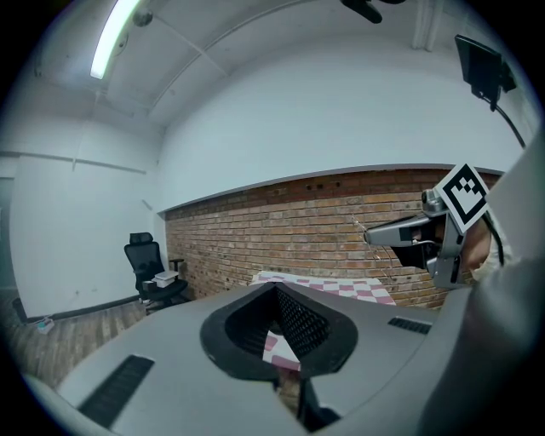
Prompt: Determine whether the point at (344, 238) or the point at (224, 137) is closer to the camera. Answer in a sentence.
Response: The point at (344, 238) and the point at (224, 137) differ in depth, and the closer of them is the point at (344, 238).

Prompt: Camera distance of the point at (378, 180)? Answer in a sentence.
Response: The distance from the camera to the point at (378, 180) comes out to 0.674 metres.

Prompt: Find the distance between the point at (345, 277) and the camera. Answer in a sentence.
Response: From where the picture was taken, the point at (345, 277) is about 0.751 metres away.

